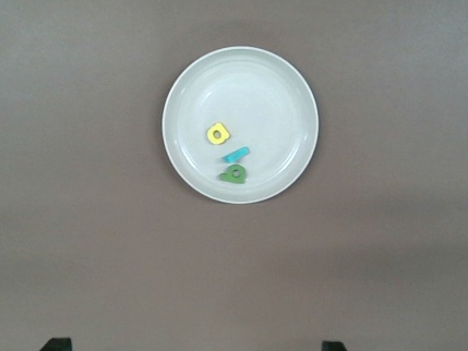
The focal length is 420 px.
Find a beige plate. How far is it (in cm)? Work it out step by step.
Location: (260, 98)
Endpoints: (184, 181), (296, 69)
Size in the image = √((296 − 184)² + (181 − 69)²) = 158 px
Real size ≈ 20.0 cm
Distance = focal length × real size ÷ size in the image = 420 × 20.0 ÷ 158 = 53.2 cm
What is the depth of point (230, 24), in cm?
53.2
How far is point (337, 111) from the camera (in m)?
0.558
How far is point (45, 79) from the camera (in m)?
0.545
